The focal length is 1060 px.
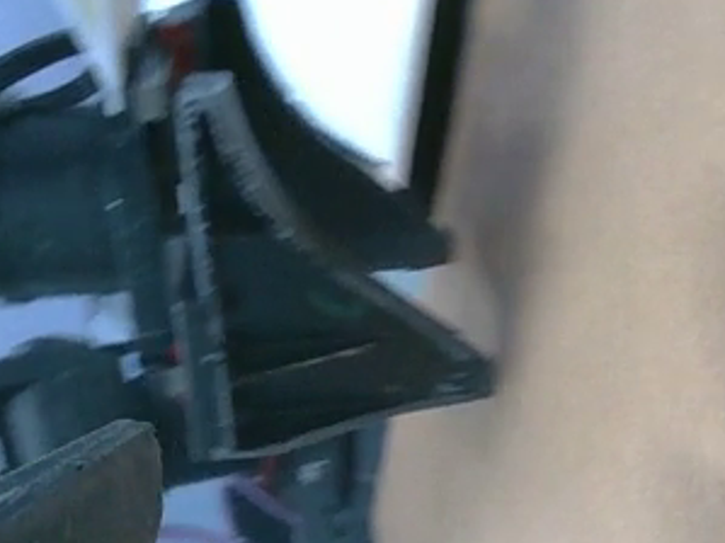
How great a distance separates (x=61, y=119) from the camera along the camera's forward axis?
0.977 ft

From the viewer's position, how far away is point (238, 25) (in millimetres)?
352

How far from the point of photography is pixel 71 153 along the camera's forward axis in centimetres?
29.5

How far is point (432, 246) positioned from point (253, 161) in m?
0.130

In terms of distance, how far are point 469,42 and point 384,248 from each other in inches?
3.51

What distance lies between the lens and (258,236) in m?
0.271

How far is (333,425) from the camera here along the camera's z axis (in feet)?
0.976

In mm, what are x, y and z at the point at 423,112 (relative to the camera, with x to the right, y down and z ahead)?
(26, -65, 433)

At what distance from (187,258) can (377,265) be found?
5.14 inches

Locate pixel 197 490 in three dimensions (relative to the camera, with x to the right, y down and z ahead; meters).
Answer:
(-0.104, 0.141, 0.690)

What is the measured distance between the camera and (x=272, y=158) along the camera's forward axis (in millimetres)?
369

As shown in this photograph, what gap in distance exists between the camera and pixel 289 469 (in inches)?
22.04

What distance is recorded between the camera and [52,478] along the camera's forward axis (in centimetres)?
12.1

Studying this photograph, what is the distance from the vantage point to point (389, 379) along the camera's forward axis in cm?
29.6

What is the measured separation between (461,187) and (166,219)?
13.4 centimetres

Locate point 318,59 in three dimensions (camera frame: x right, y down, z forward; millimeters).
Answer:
(-19, -100, 510)
